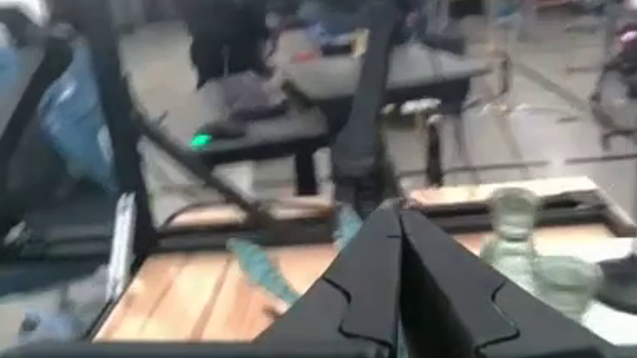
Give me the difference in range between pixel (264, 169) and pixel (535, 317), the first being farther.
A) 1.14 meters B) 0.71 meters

A) 1.14 meters

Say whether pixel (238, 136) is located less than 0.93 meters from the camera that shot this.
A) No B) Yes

A) No

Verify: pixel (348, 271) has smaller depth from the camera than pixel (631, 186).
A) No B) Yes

B) Yes

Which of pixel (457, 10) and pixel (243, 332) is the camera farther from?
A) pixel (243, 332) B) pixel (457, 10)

B) pixel (457, 10)

